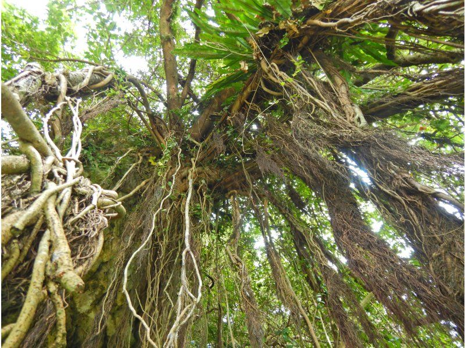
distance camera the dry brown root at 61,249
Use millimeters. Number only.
1125
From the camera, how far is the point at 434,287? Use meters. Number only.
1.41
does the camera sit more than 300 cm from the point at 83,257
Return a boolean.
False
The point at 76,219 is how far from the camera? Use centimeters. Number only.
140
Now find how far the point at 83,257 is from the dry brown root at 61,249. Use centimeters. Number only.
21
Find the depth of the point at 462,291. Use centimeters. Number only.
130
